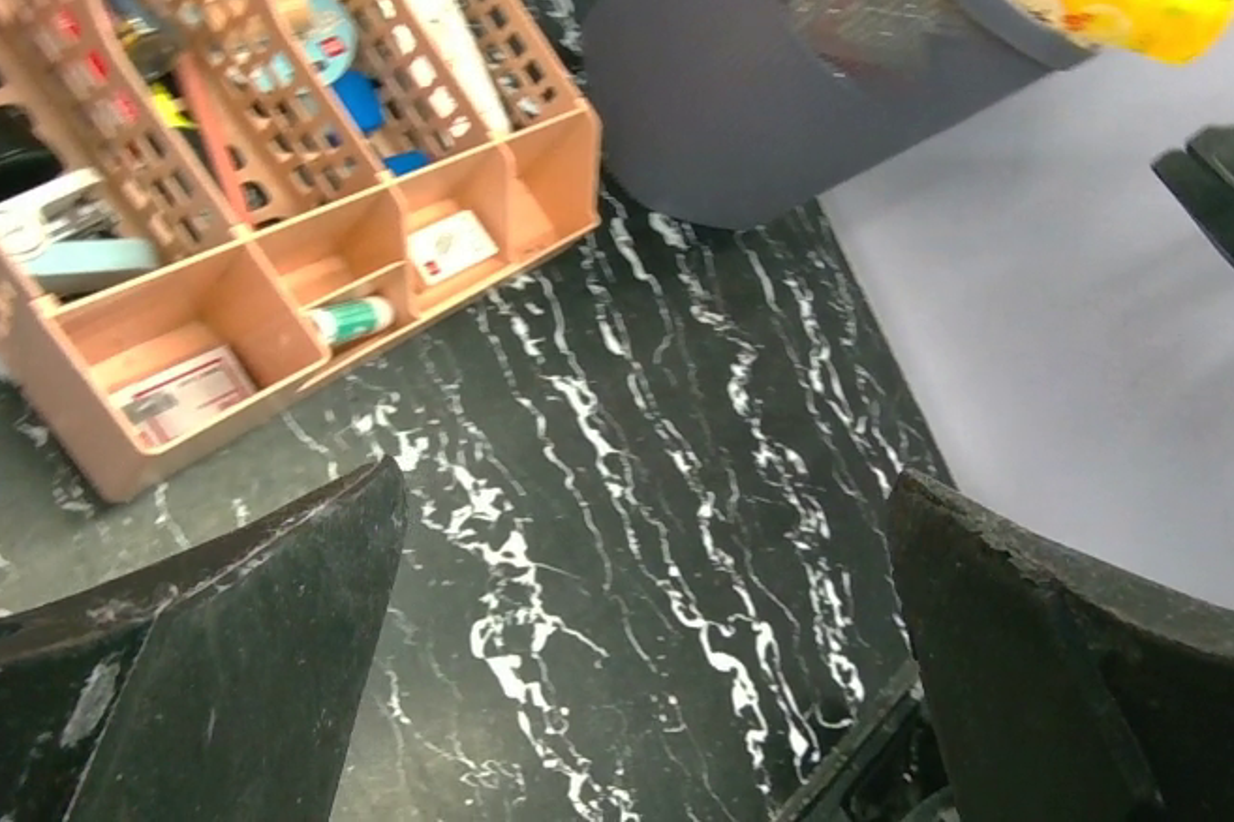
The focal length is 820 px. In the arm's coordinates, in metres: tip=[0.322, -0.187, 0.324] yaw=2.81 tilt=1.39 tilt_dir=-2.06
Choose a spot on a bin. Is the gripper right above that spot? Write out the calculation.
Bin: at (797, 44)
Spot straight below the gripper: (207, 651)
Gap right in the picture ≈ 0.207 m
Gap up in the picture ≈ 0.357 m
Picture right, in the arm's axes = (cos(yaw), sin(yaw)) = (cos(2.81), sin(2.81)) = (-0.946, 0.326)
Picture up, in the arm's axes = (-sin(yaw), cos(yaw)) = (-0.326, -0.946)
Move = gap right × picture right + gap up × picture up = 0.207 × (-0.946, 0.326) + 0.357 × (-0.326, -0.946) = (-0.312, -0.270) m
New position = tip + move = (0.322, -0.187) + (-0.312, -0.270) = (0.010, -0.457) m
Distance to move = √((-0.312)² + (-0.270)²) = 0.413 m
Lined up (within 0.02 m)? 0.413 ≥ 0.02, so no
